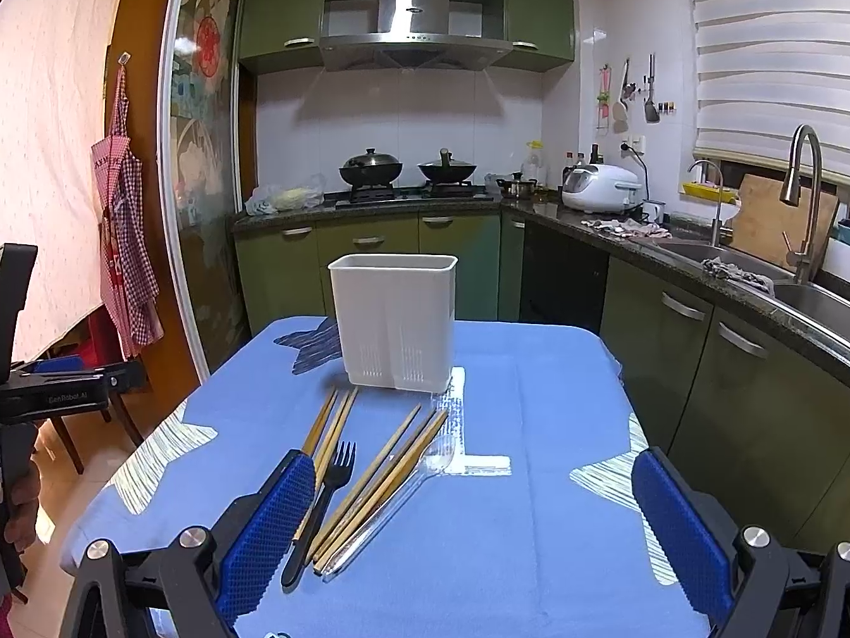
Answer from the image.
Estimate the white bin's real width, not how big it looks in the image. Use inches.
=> 5.5 inches
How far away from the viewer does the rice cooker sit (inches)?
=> 56.5 inches
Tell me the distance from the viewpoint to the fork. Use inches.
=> 13.9 inches
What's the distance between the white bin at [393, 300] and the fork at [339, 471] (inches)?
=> 7.5 inches
